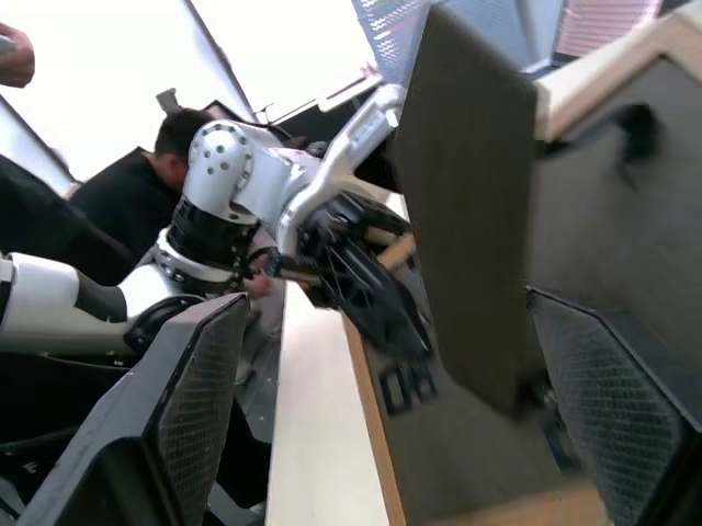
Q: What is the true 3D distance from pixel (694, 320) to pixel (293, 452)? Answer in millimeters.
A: Approximately 267 millimeters.
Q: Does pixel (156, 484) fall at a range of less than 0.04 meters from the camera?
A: no
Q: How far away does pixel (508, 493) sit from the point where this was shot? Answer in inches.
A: The camera is 5.5 inches from pixel (508, 493).
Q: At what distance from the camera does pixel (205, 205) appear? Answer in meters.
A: It's about 0.309 meters away.
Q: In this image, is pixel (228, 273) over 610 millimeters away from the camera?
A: no
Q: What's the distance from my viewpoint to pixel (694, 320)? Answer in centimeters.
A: About 12.3 centimeters from the camera.
